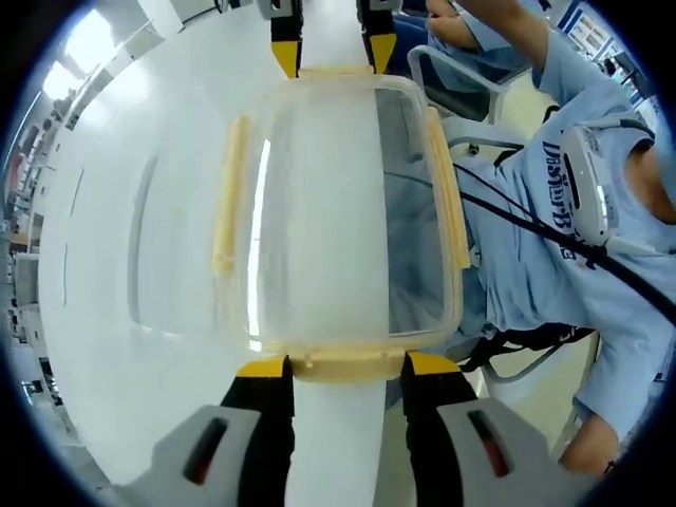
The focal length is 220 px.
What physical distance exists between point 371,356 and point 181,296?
0.539 ft

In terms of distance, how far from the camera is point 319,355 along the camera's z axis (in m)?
0.103

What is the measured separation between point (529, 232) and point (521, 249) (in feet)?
0.100

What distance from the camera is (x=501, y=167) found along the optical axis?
33.5 centimetres

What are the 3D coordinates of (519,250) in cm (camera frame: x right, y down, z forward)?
(27.3, -0.2, 26.6)

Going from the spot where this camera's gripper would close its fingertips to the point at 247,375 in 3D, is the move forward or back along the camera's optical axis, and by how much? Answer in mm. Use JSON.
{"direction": "back", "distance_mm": 47}

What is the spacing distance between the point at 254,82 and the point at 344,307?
0.835ft

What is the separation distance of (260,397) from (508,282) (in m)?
0.366

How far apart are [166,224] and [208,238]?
6.0 cm

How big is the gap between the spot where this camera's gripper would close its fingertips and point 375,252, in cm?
5.4

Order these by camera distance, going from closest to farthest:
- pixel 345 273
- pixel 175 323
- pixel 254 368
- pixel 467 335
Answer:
pixel 254 368, pixel 345 273, pixel 175 323, pixel 467 335

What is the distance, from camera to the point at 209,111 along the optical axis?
179mm

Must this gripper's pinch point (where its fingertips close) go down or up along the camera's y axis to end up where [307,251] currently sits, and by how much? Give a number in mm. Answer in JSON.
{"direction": "up", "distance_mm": 51}

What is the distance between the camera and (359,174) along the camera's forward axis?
135 millimetres

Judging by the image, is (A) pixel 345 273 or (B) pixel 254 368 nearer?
(B) pixel 254 368

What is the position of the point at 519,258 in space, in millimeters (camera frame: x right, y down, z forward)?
(274, 9, 267)

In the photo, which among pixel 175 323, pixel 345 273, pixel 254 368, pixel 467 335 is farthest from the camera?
pixel 467 335

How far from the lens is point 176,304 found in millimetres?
152

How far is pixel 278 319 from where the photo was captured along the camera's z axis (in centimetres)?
12.4

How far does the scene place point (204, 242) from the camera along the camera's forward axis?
16.0 cm

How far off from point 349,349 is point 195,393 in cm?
16.7

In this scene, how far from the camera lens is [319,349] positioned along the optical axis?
10.6 cm

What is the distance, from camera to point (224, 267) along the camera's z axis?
4.31 inches

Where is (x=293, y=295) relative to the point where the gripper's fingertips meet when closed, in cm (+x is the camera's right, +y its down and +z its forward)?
(-2.7, -2.6, 0.1)

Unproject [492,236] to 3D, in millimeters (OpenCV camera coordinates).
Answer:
(232, -25, 290)

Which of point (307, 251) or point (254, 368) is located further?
point (307, 251)
